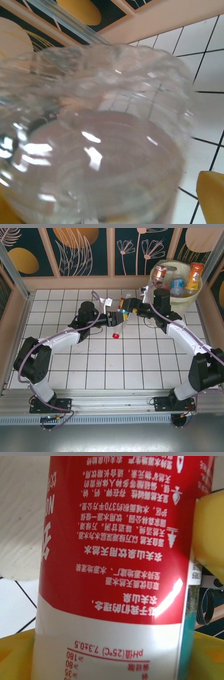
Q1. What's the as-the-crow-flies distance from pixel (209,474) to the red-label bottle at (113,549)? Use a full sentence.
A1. As the crow flies, pixel (209,474) to the red-label bottle at (113,549) is 4.1 centimetres.

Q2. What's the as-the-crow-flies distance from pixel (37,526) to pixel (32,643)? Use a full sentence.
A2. As the crow flies, pixel (37,526) to pixel (32,643) is 22.7 centimetres.

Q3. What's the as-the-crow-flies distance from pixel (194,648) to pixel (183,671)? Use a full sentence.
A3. As the crow flies, pixel (194,648) to pixel (183,671) is 1.0 centimetres.

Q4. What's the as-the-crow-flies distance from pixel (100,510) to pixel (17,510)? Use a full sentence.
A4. As the crow flies, pixel (100,510) to pixel (17,510) is 24.5 centimetres.

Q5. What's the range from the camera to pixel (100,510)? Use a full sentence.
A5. The image puts pixel (100,510) at a depth of 5.2 centimetres.

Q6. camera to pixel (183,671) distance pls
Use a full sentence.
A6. Pixel (183,671) appears at a camera distance of 6.4 centimetres.

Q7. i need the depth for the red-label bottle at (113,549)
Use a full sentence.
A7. By my estimate, the red-label bottle at (113,549) is 5.1 centimetres from the camera.

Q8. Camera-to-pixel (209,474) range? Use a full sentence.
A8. From the viewpoint of this photo, pixel (209,474) is 6.1 centimetres away.

